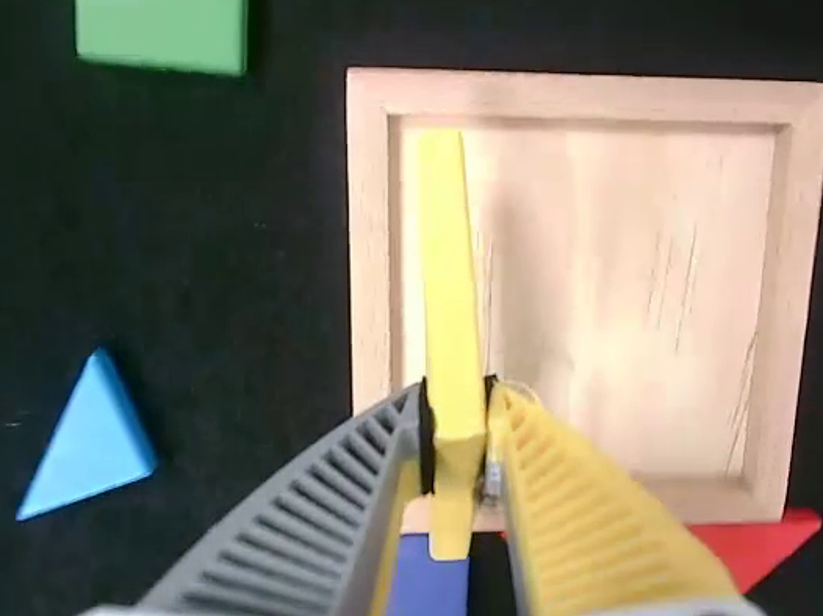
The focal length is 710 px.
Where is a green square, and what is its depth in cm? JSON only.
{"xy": [160, 0], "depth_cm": 15.8}
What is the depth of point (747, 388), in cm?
19.6
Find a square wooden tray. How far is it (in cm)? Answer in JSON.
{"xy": [589, 85], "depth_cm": 17.2}
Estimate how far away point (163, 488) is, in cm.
18.6
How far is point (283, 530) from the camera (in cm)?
9.2
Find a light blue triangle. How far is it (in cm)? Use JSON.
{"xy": [89, 440], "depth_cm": 17.4}
